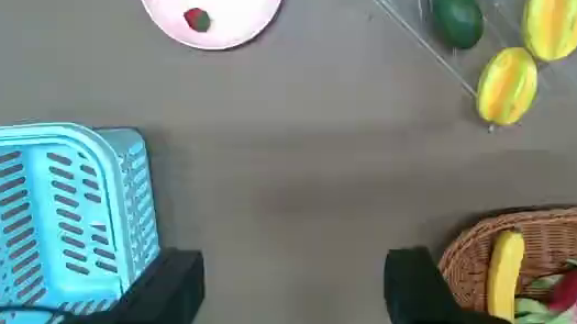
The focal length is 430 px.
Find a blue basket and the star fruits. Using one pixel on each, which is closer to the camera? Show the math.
Blue basket: at (47, 216), depth ≈ 63.0 cm
Star fruits: at (506, 85), depth ≈ 54.0 cm
Depths: 54.0 < 63.0
Closer to the camera: star fruits
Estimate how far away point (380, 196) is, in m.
0.649
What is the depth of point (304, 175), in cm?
64.0
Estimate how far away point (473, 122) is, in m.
0.634
